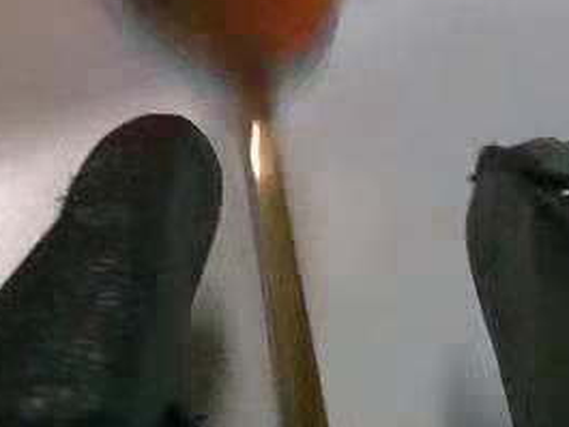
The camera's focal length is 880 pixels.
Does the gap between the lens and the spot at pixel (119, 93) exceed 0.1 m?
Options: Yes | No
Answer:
Yes
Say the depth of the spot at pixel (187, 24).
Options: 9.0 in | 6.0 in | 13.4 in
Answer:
6.0 in
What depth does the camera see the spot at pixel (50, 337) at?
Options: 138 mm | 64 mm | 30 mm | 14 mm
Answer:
64 mm
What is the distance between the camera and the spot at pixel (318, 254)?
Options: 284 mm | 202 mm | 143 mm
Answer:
143 mm
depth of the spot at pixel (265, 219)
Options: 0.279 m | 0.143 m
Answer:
0.143 m
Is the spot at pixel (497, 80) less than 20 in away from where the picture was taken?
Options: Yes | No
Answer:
Yes
